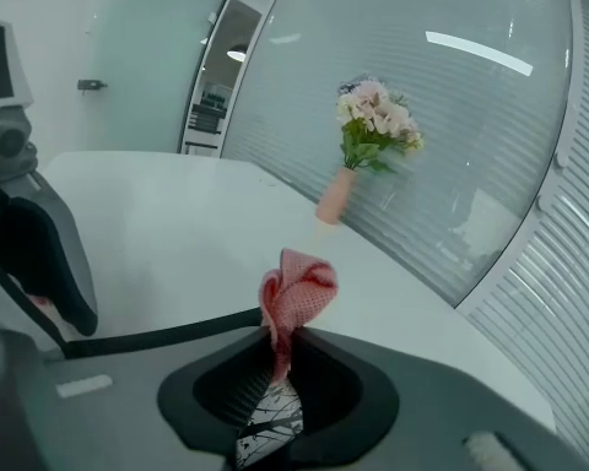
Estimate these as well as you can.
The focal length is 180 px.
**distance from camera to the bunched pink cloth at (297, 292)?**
about 10.7cm

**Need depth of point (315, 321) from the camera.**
about 18.0cm

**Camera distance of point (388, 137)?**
about 27.9cm

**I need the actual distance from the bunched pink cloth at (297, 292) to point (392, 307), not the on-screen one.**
about 21.3cm

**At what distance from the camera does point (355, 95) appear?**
about 25.9cm

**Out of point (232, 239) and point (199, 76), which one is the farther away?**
point (199, 76)

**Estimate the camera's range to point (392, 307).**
about 24.8cm

